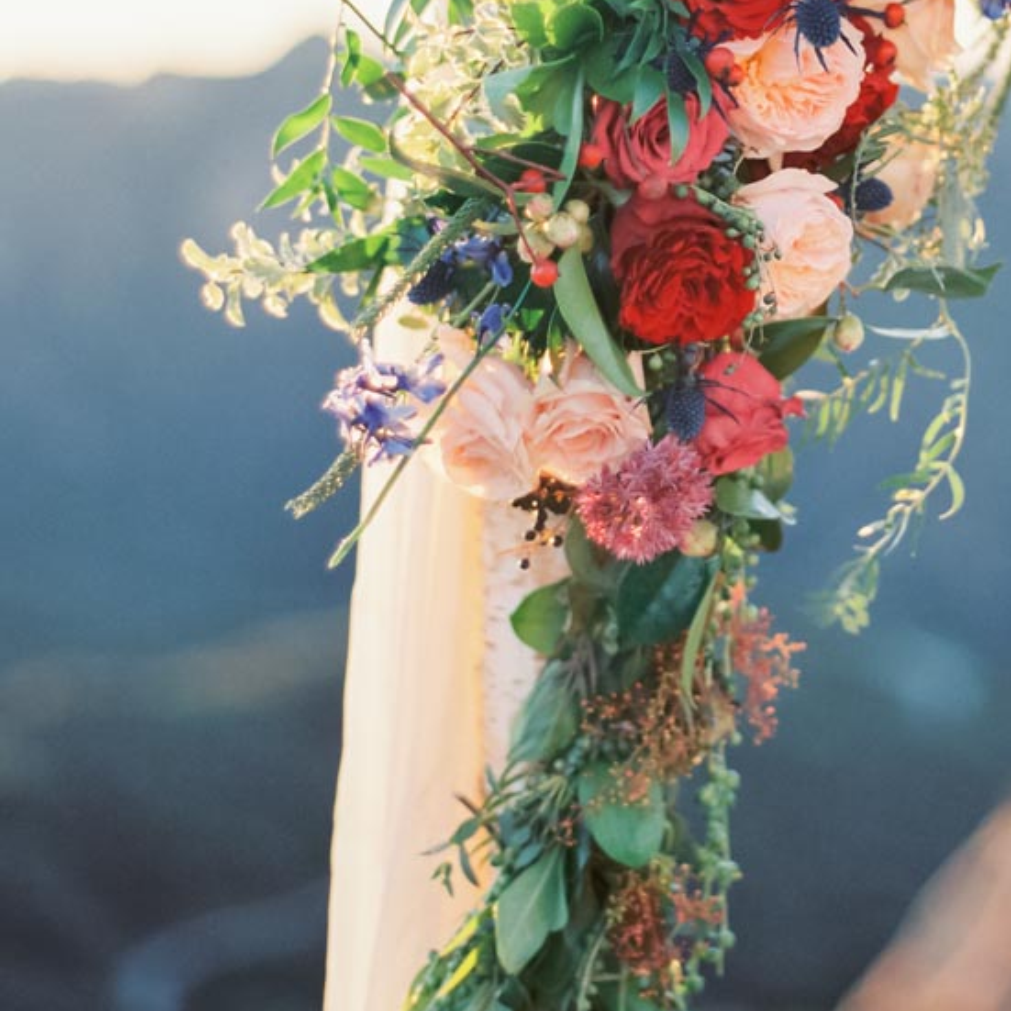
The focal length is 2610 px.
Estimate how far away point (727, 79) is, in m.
1.032
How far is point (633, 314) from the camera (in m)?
1.009
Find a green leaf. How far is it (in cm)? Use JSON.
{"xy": [591, 323], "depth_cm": 100.9}
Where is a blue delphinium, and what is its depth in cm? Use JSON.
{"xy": [382, 406], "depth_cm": 100.5}
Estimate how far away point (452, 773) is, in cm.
115.5
